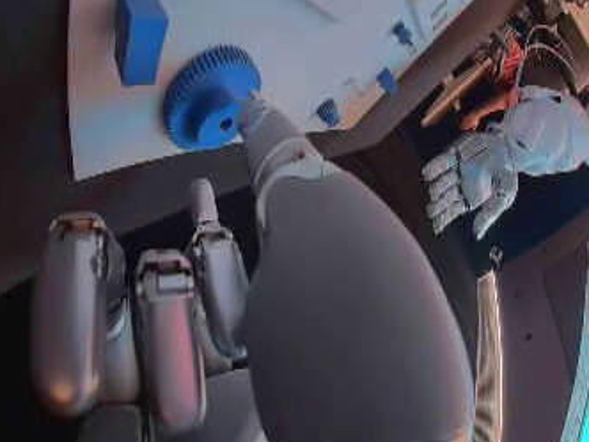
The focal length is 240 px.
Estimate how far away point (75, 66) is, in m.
0.07
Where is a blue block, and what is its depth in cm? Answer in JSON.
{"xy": [139, 15], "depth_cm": 5.4}
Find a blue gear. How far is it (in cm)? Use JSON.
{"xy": [201, 107], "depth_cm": 11.7}
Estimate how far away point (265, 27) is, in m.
0.12
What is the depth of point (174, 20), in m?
0.08
